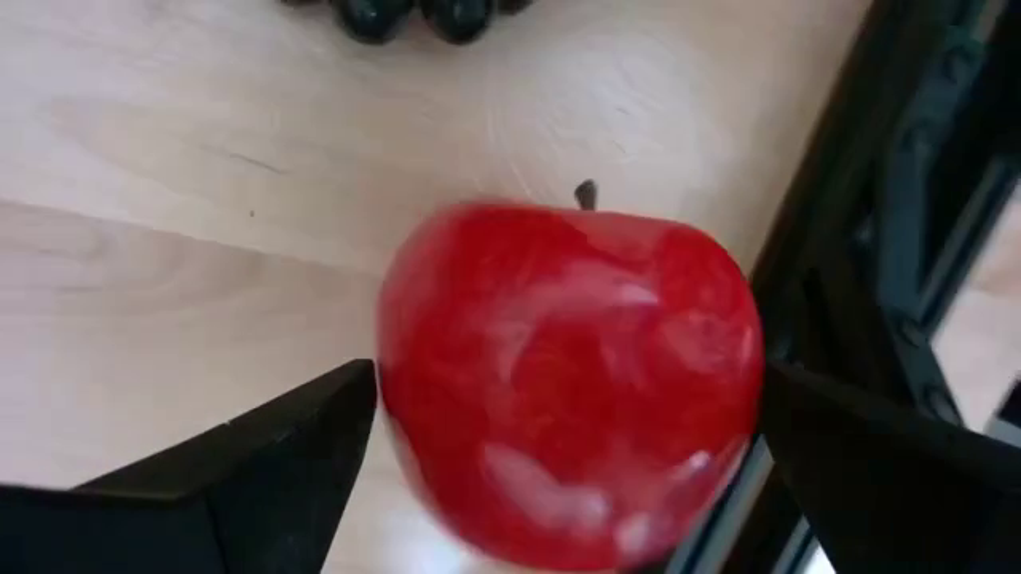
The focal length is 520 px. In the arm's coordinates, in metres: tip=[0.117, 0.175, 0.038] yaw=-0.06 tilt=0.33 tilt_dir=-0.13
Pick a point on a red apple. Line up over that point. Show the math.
Red apple: pixel (576, 383)
Where the gripper would land: (563, 377)
Error right in the picture ≈ -0.008 m (measured parallel to the ground, though from here the point appears right of the landing spot)
Error up in the picture ≈ 0.013 m
Picture right, in the arm's axes = (cos(yaw), sin(yaw)) = (cos(-0.06), sin(-0.06)) = (0.998, -0.060)
Picture up, in the arm's axes = (-sin(yaw), cos(yaw)) = (0.060, 0.998)
Move = error right × picture right + error up × picture up = -0.008 × (0.998, -0.060) + 0.013 × (0.060, 0.998) = (-0.007, 0.013) m
New position = tip + move = (0.117, 0.175) + (-0.007, 0.013) = (0.110, 0.188) m
Distance to move = √((-0.007)² + 0.013²) = 0.015 m
Lined up to begin with (within 0.02 m)? 0.015 < 0.02, so yes
